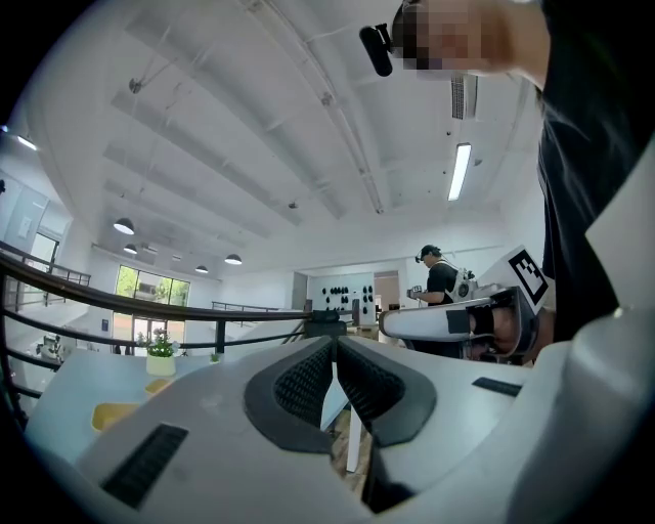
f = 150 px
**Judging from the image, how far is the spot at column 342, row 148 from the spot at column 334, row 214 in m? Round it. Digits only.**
1.9

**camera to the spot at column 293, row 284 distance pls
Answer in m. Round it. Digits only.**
4.9

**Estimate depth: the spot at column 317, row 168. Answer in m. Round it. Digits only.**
2.8

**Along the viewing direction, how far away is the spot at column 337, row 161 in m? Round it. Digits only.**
2.6

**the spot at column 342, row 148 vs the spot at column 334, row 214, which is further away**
spot at column 334, row 214

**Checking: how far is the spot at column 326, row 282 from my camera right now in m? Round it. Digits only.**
6.0

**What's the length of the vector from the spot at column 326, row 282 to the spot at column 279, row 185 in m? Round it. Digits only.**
3.9

